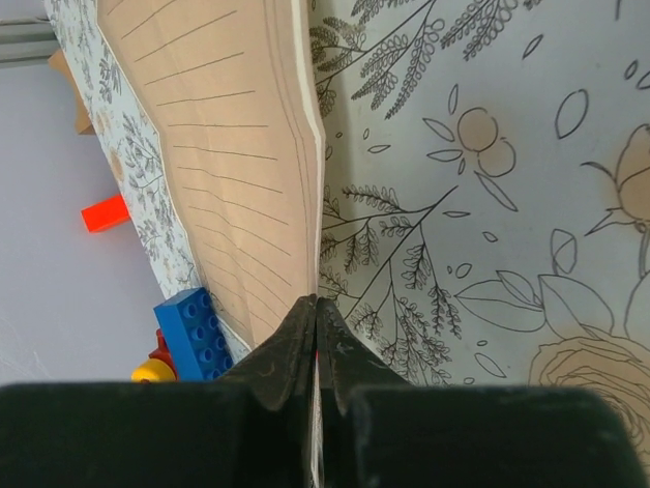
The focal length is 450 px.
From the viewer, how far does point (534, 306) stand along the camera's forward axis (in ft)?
0.35

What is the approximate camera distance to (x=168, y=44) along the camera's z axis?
0.687 feet

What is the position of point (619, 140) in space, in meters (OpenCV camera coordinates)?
(0.054, -0.019, 0.081)

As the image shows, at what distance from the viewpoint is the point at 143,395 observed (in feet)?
0.11

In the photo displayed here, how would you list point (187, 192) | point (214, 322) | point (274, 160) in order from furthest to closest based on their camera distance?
point (214, 322) > point (187, 192) > point (274, 160)

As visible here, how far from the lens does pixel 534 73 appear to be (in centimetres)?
8.9

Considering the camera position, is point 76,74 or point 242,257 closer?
point 242,257

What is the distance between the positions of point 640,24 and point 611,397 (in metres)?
0.08

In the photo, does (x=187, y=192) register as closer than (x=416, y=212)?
No

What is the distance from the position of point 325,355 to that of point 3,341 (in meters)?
0.46

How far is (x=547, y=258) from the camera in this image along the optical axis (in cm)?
10.0

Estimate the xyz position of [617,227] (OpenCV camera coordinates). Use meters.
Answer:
(0.057, -0.003, 0.086)

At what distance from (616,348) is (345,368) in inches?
2.35

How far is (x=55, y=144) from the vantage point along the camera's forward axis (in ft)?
1.55

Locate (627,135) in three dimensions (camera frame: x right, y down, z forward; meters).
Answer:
(0.055, -0.020, 0.080)

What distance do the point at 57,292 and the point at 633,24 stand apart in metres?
0.51

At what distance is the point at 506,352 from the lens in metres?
0.12

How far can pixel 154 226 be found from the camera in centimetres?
35.5

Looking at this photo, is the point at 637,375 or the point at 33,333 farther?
the point at 33,333

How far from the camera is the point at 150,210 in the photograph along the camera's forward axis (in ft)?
1.15

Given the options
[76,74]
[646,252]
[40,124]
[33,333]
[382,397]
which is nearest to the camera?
[382,397]

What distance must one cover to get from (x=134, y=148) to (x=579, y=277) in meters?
0.31

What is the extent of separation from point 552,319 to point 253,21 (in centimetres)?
13.0
